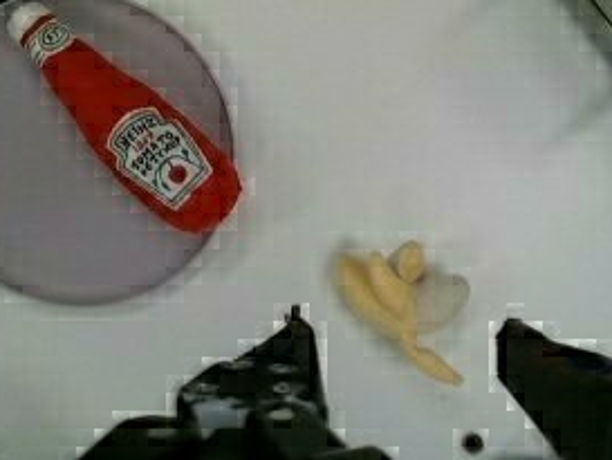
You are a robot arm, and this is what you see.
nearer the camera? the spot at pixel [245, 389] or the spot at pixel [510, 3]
The spot at pixel [245, 389].
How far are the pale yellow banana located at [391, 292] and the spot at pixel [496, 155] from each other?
About 144 millimeters.
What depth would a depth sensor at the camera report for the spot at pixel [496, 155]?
About 580 millimeters.
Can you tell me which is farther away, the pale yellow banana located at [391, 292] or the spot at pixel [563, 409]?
The pale yellow banana located at [391, 292].
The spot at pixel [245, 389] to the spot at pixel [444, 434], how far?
About 493 millimeters.
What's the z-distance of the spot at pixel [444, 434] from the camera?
About 579 millimeters.
